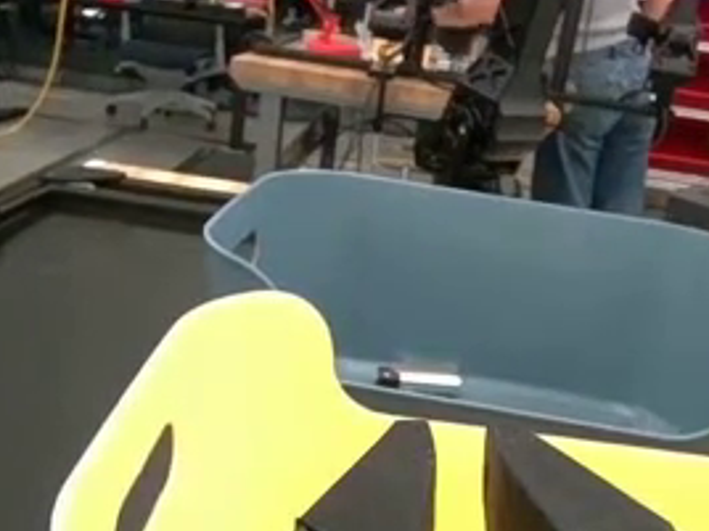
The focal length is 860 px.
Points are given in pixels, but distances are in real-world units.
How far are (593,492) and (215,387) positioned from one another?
0.199m

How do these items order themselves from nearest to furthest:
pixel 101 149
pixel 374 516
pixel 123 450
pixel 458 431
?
pixel 374 516 → pixel 123 450 → pixel 458 431 → pixel 101 149

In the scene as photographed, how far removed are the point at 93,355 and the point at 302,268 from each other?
141 mm

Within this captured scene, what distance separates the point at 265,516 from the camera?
0.289m

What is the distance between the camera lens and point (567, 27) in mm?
691

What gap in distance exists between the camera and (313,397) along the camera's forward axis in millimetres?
305

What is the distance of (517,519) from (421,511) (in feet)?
0.041

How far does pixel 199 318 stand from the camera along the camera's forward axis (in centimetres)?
26.4

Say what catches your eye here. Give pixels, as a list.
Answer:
- person (601, 19)

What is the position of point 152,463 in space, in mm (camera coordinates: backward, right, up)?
(-255, -60, -60)

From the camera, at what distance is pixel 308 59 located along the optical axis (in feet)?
6.583

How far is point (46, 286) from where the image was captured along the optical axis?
2.006 ft

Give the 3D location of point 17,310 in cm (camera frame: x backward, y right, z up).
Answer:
(-57.0, -22.2, -3.0)

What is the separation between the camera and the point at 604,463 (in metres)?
0.318

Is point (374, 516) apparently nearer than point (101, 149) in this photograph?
Yes

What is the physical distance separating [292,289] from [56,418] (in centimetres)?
14.4

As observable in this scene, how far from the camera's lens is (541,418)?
34.1 cm

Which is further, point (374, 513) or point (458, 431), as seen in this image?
point (458, 431)
